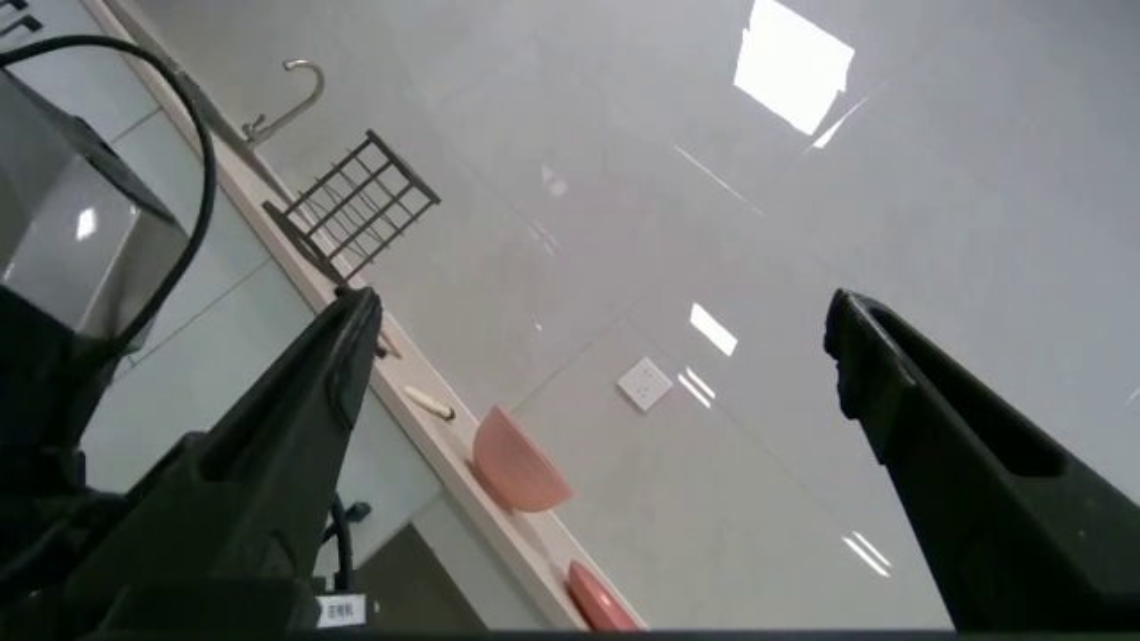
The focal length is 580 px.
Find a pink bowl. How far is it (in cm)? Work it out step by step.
Position in the image: (524, 483)
Opposite edges: (477, 428), (546, 509)
Apparent span = √((546 - 477)² + (509 - 428)²) = 106 px
Actual span ≈ 12.5 cm
Distance = focal length × actual span / apparent span = 580 × 12.5 / 106 = 68.4 cm
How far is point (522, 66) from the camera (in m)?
1.624
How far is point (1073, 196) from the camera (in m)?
1.227
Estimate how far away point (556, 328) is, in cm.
130.2
